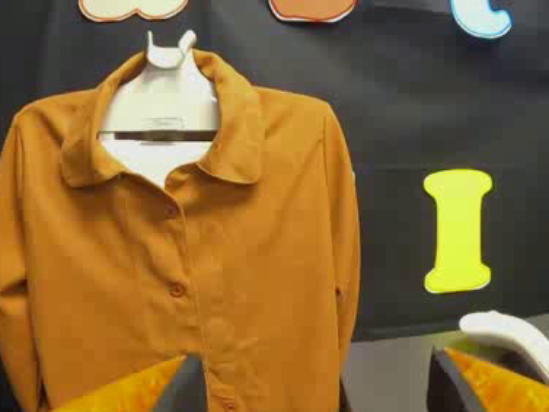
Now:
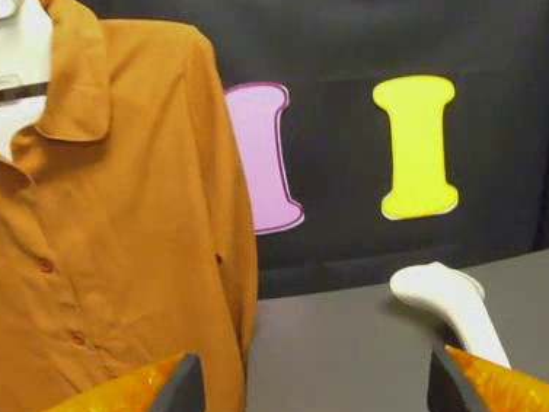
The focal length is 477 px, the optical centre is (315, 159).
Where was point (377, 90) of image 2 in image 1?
[428, 180]
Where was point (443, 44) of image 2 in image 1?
[484, 142]
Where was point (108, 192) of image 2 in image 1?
[248, 230]
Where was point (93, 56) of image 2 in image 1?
[251, 114]
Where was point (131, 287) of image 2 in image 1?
[256, 314]
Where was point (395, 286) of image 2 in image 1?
[464, 327]
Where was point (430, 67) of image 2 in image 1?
[472, 162]
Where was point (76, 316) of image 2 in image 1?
[195, 339]
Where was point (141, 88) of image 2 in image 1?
[289, 146]
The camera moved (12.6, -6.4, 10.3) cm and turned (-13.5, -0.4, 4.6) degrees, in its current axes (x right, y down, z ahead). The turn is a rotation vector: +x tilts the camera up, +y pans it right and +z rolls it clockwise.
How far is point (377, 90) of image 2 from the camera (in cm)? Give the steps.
Same point in image 1: (428, 180)
Lens distortion: too large to triangulate
Depth by eye ≈ 89.9 cm
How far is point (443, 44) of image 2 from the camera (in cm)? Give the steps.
Same point in image 1: (484, 142)
Lens distortion: too large to triangulate
Depth by eye ≈ 90.3 cm
